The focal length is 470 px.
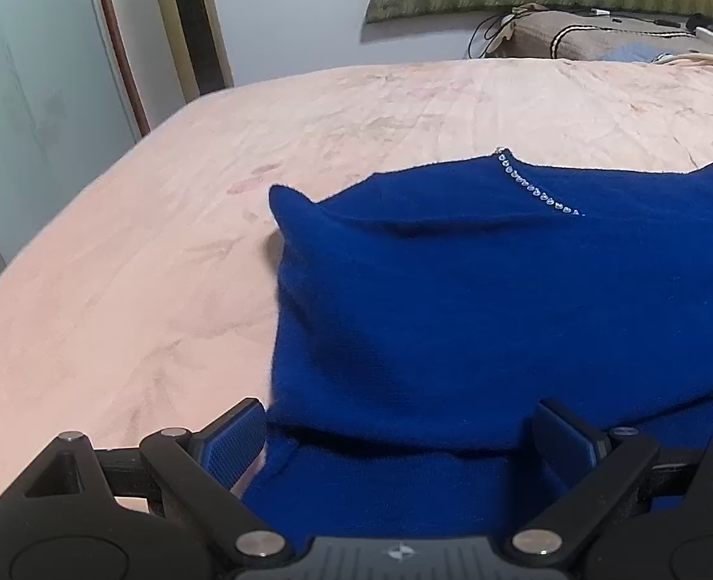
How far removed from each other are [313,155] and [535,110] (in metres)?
0.211

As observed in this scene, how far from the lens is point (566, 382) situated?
16.3cm

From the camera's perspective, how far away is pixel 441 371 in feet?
0.565

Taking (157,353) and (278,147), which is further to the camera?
(278,147)

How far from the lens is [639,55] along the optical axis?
678 mm

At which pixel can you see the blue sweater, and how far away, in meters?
(531, 314), 0.191 meters

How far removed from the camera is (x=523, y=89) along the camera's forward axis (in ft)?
1.471

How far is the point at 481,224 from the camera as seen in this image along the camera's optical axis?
240 mm

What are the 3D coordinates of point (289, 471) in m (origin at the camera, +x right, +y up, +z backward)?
(-0.025, -0.065, -0.160)

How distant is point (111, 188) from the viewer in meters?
0.428

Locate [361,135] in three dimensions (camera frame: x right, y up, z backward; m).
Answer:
(0.003, 0.137, -0.402)

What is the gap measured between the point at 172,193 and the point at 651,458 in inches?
15.35

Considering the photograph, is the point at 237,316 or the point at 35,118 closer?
the point at 237,316

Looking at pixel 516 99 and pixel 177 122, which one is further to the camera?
pixel 177 122

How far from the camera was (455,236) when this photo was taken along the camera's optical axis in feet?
0.785

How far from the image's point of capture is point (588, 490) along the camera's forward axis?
70mm

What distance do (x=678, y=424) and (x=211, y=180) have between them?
37.3cm

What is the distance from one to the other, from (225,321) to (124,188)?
267 millimetres

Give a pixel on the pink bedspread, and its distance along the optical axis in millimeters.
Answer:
(122,282), 288 millimeters
